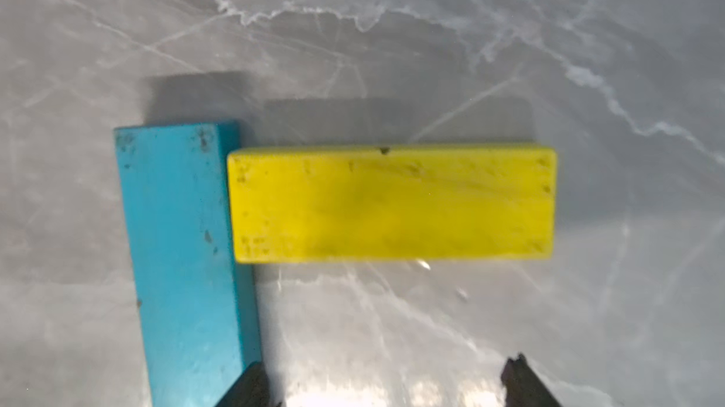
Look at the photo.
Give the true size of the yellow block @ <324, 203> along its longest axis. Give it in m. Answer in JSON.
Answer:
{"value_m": 0.089}
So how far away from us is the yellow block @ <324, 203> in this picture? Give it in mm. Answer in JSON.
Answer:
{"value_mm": 109}
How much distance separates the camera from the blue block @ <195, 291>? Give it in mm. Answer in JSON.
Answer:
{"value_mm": 113}
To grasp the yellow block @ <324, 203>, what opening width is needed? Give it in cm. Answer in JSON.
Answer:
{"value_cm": 2.9}
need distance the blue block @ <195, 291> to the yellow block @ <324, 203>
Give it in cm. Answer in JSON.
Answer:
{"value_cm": 4.5}
